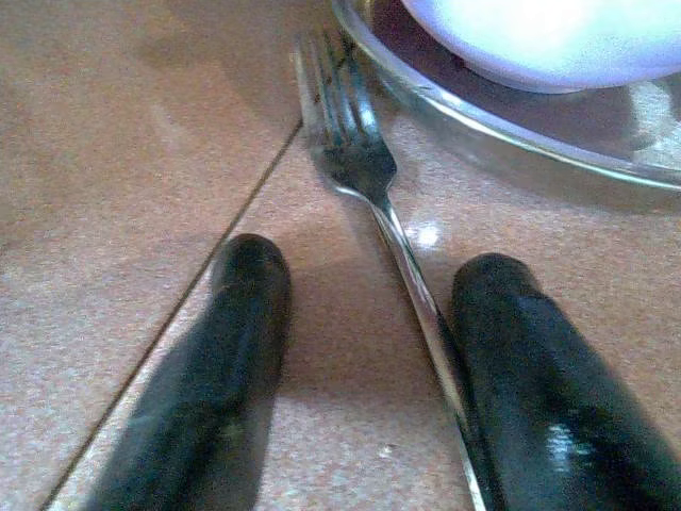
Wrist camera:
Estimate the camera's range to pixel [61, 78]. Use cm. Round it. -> 15 cm
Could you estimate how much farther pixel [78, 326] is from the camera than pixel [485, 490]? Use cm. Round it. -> 2 cm
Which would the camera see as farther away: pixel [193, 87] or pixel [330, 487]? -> Pixel [193, 87]
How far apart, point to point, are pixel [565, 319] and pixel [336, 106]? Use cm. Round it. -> 10 cm
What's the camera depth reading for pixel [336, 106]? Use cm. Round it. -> 14 cm
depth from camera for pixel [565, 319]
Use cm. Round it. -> 7 cm
